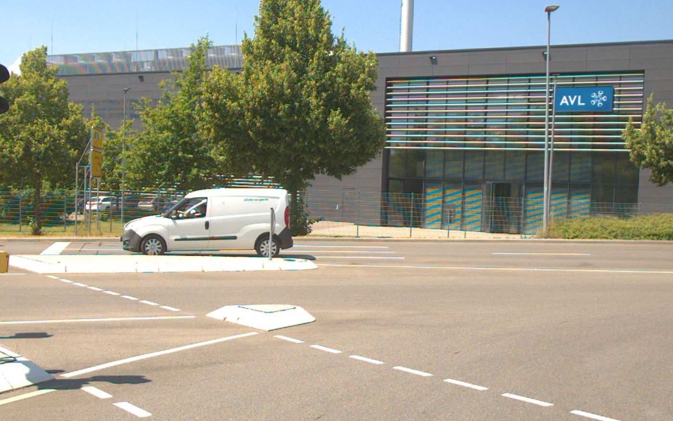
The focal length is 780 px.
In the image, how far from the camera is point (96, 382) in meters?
7.14

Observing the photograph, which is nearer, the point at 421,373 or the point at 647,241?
the point at 421,373

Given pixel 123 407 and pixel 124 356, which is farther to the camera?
pixel 124 356

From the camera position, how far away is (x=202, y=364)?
8.12 meters

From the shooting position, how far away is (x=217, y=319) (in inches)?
438

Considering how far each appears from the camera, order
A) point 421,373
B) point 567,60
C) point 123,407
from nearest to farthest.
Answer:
point 123,407
point 421,373
point 567,60

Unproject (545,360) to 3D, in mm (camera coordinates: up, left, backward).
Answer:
(-1643, -2404, -9018)

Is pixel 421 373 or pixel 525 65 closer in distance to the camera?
pixel 421 373

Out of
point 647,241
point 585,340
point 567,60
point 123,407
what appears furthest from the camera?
point 567,60

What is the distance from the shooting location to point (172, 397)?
6.68m

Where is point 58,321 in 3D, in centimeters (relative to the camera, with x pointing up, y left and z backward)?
(-146, 386, -1066)

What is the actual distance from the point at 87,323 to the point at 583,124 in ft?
148

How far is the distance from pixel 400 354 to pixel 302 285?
6.86m

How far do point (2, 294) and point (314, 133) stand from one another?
17175 mm

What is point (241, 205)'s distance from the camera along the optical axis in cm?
2106

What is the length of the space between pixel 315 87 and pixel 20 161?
12.5 m

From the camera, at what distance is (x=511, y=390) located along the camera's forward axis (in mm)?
7426

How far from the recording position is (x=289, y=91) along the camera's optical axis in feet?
93.4

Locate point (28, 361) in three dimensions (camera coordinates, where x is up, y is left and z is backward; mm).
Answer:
(-1339, 2863, -7111)

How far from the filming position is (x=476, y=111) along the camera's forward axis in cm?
5290

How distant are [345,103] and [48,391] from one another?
23.7 metres

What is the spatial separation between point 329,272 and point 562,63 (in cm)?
3655

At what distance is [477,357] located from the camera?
8.92 m
